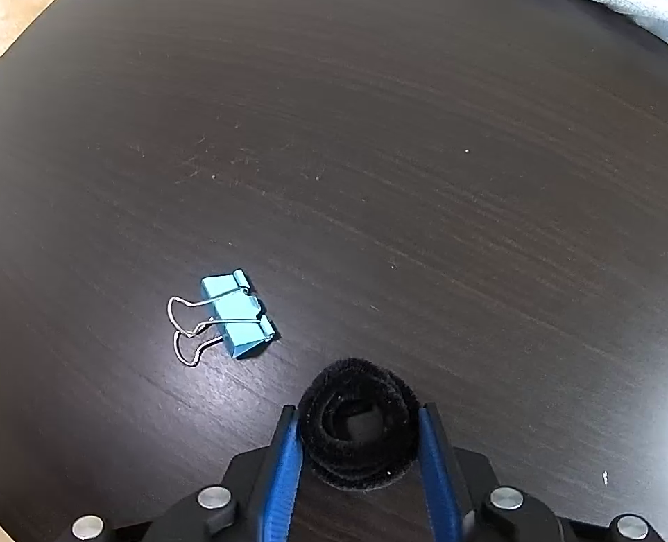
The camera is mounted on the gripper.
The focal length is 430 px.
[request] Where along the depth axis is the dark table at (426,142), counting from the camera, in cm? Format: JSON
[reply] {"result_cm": 15.8}
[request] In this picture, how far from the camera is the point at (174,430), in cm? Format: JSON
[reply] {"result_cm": 12.8}
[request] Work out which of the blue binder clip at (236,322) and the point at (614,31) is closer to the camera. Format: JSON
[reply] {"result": "blue binder clip at (236,322)"}
